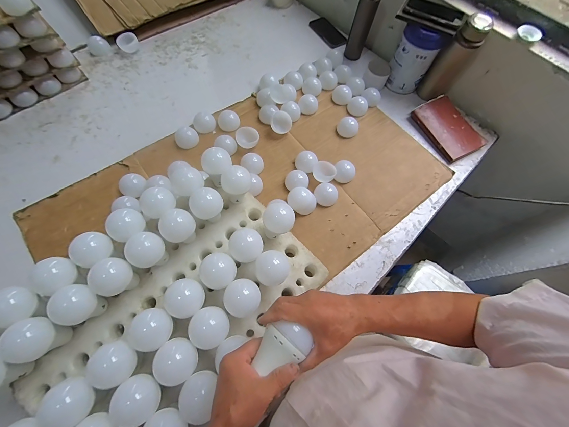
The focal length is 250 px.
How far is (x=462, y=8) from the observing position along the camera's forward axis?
724mm

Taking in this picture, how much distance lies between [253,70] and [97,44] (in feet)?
1.78

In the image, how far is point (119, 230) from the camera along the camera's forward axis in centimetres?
47.1

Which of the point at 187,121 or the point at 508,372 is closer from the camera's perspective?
the point at 508,372

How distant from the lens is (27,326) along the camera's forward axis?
15.78 inches

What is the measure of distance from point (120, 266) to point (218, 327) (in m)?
0.21

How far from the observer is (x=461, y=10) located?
2.376ft

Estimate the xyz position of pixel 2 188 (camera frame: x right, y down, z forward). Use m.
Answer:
(-0.739, -0.065, 0.650)

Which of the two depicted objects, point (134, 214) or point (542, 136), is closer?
point (134, 214)

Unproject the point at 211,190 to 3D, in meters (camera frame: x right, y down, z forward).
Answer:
(-0.152, -0.049, 0.516)

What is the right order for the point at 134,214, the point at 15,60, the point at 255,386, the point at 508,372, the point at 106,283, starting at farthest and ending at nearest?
the point at 15,60, the point at 134,214, the point at 106,283, the point at 255,386, the point at 508,372

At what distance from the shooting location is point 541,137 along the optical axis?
0.76 meters

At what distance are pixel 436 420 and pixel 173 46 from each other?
1.18 meters

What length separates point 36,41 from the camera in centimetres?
69.6

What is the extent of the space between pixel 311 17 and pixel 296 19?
0.212ft

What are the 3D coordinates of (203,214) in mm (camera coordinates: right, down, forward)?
(-166, 1, 506)

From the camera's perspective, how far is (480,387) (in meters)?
0.22

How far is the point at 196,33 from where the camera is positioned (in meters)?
0.94

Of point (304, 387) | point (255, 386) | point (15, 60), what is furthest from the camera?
point (15, 60)

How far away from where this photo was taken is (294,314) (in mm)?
324

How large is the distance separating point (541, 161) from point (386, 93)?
0.53 meters

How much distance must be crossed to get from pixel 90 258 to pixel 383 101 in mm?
926
